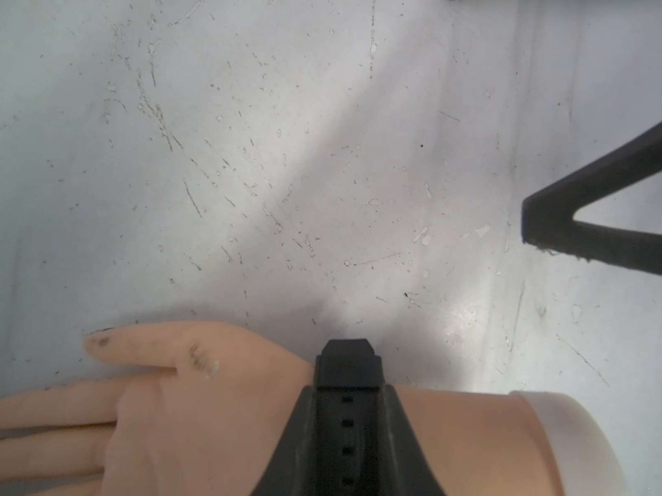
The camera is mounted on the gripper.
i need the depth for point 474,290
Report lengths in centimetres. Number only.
15.7
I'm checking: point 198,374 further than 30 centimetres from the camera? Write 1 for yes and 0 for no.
0
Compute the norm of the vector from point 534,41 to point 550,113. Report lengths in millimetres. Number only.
47
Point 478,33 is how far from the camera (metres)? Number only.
0.171
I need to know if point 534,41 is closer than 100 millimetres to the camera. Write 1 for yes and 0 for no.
0
